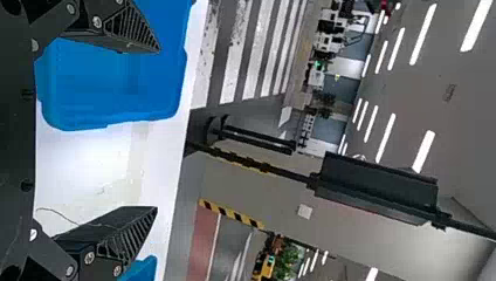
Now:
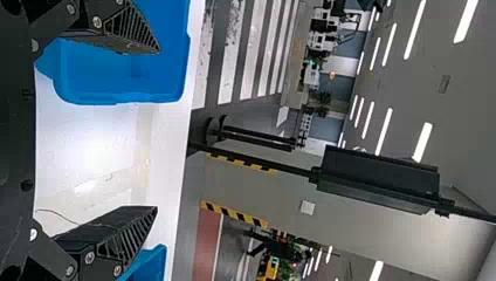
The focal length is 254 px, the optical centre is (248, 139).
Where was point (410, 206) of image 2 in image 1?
[406, 217]
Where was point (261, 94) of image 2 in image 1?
[264, 94]
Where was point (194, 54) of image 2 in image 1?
[193, 65]
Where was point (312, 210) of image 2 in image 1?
[310, 214]
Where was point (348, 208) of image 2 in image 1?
[345, 214]
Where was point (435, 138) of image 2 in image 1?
[437, 148]
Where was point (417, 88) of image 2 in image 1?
[421, 95]
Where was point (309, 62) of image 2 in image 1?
[314, 63]
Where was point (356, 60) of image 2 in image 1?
[362, 62]
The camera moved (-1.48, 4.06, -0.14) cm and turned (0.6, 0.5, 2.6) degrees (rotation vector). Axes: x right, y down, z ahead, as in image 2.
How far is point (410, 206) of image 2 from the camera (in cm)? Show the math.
Match in image 1: (406, 217)
Lens distortion: small
Corrected for the turn = (406, 217) rotated by (-0.6, -0.5, -2.6) degrees = (407, 212)
Disparity in y = 212 - 206 = 6 px, too small to triangulate
Depth ≈ 164.9 cm
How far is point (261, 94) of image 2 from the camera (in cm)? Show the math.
Match in image 1: (264, 94)
Lens distortion: small
Corrected for the turn = (264, 94) rotated by (-0.6, -0.5, -2.6) degrees = (260, 96)
Disparity in y = 96 - 94 = 2 px, too small to triangulate
Depth ≈ 452.5 cm
